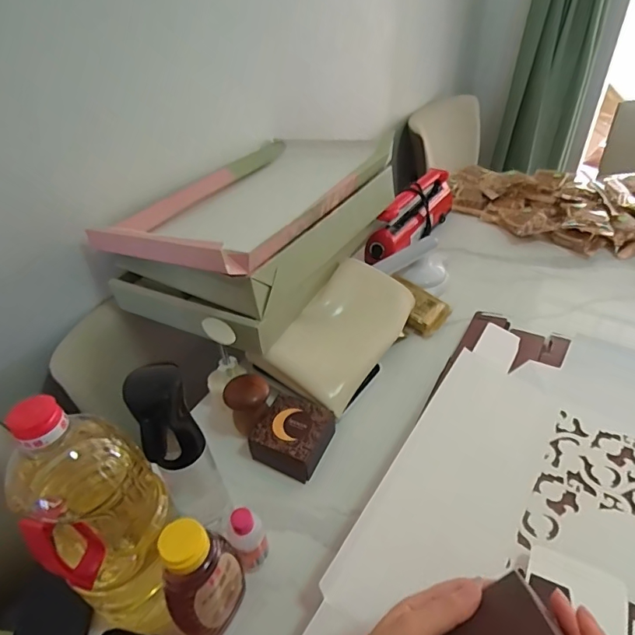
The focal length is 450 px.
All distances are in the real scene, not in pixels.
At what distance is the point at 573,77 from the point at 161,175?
4.922ft

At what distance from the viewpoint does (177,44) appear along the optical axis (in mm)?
708

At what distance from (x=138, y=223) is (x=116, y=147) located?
147 millimetres

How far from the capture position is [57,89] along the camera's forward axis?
46.2 centimetres

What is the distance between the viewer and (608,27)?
4.827 ft

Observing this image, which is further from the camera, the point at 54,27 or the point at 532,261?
the point at 532,261

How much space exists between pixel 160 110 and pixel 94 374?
1.411 ft

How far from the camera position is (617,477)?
532 millimetres

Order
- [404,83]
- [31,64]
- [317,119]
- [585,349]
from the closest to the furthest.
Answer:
[31,64] < [585,349] < [317,119] < [404,83]

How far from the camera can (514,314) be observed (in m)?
0.78

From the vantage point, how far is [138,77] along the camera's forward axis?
0.63m

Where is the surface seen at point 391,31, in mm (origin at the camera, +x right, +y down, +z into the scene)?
(196, -761, 1199)

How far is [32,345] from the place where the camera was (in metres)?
0.67

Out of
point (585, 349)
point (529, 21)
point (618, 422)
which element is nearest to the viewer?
point (618, 422)

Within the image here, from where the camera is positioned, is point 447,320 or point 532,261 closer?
point 447,320

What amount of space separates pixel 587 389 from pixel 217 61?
2.693 feet

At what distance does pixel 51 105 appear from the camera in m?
0.46

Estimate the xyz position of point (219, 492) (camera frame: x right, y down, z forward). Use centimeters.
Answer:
(-11.4, 20.4, 52.8)

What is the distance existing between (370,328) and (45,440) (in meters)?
0.46

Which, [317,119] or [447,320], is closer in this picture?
[447,320]

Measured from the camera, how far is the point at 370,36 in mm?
1136

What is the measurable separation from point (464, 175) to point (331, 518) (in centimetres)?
96.4

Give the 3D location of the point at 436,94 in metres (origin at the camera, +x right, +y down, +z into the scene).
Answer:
(0.395, -0.742, 1.500)
